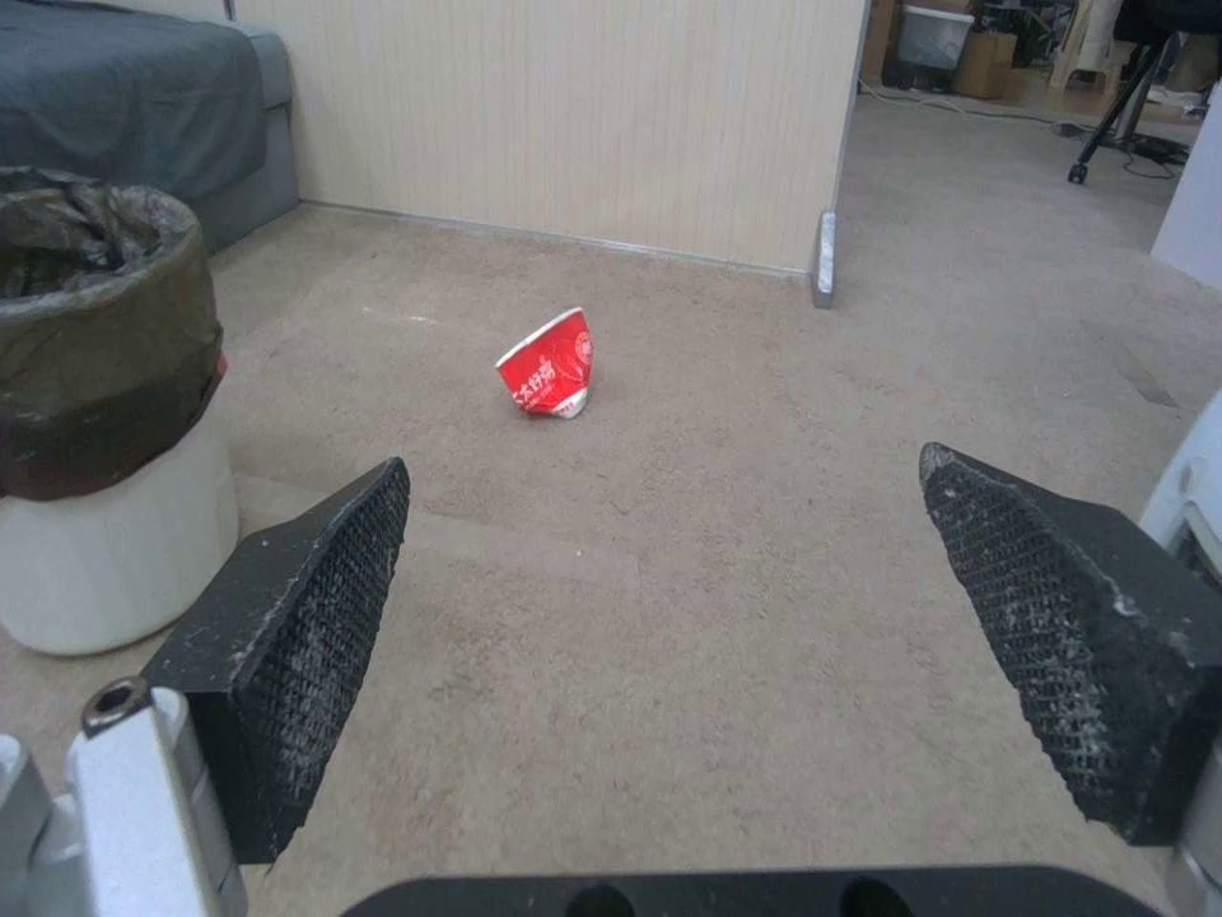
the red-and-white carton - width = 14cm
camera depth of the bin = 52cm
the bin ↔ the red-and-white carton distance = 52cm
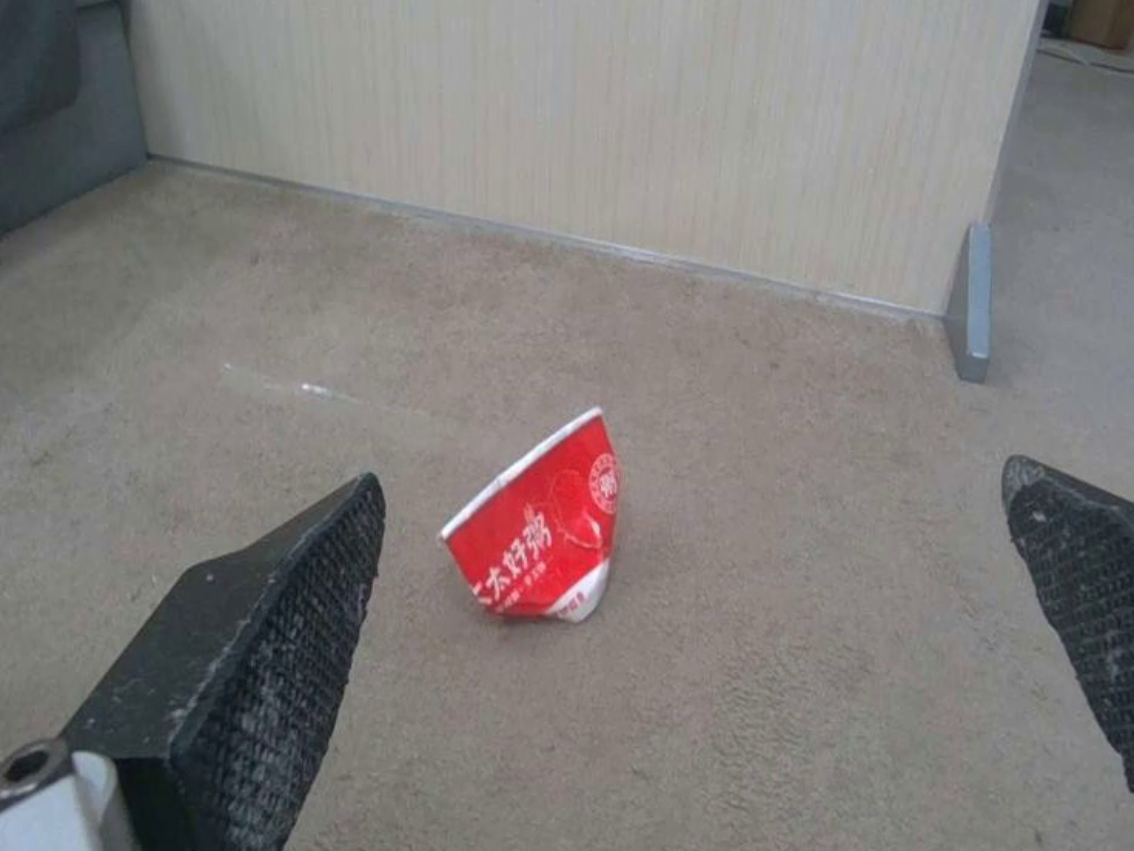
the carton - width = 13cm
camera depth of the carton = 58cm
